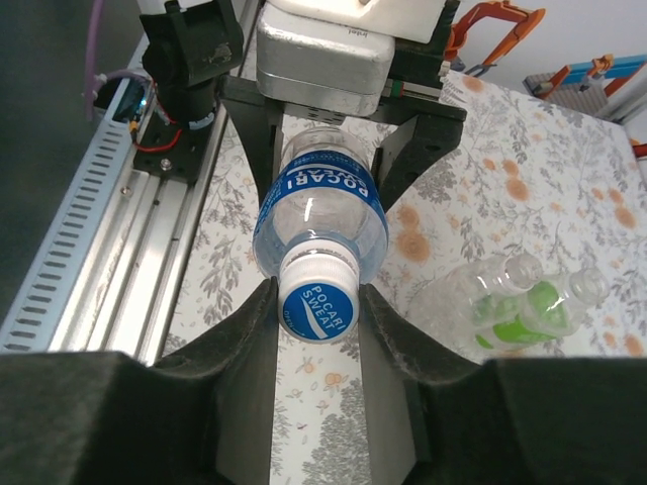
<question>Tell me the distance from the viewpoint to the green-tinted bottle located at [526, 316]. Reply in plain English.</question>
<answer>Its depth is about 36.8 centimeters.</answer>
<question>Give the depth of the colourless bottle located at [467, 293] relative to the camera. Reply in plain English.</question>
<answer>About 35.7 centimeters from the camera.</answer>
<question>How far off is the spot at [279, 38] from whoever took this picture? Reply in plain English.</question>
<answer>Its depth is about 11.4 centimeters.</answer>
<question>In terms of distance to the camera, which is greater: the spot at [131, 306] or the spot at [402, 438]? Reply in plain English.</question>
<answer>The spot at [131, 306] is farther.</answer>
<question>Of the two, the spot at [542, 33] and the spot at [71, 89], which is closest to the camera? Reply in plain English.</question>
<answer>The spot at [71, 89] is nearer.</answer>
